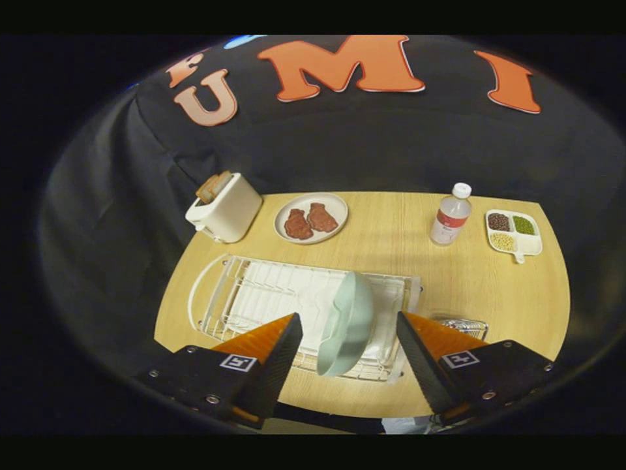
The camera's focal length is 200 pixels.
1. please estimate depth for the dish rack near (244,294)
0.503 m or so.
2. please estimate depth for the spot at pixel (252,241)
0.613 m or so.
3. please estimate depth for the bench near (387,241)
0.475 m or so.
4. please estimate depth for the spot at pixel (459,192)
0.306 m or so.
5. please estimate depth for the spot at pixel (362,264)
0.457 m or so.
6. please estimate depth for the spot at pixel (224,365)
0.071 m or so.
